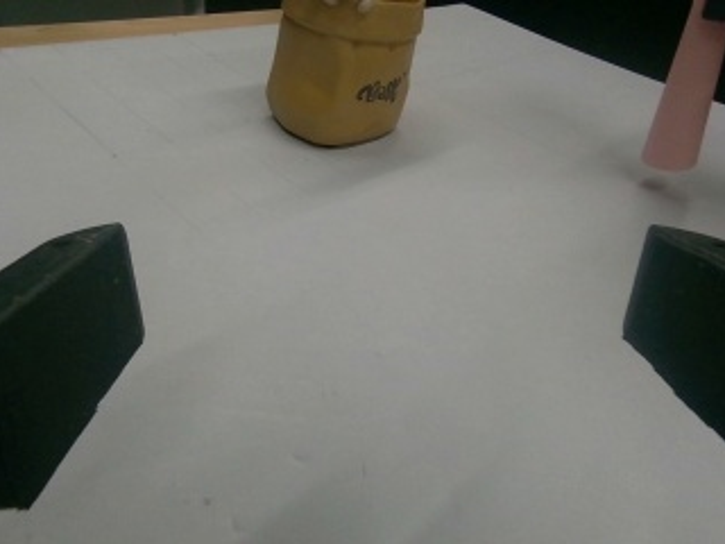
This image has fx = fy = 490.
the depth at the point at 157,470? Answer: 5.2 inches
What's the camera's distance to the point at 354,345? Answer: 6.9 inches
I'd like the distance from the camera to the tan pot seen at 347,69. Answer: 10.0 inches
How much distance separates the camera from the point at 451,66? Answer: 17.2 inches
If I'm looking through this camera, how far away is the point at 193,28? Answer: 16.8 inches
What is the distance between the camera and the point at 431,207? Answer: 10.0 inches
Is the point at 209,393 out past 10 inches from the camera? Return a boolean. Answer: False
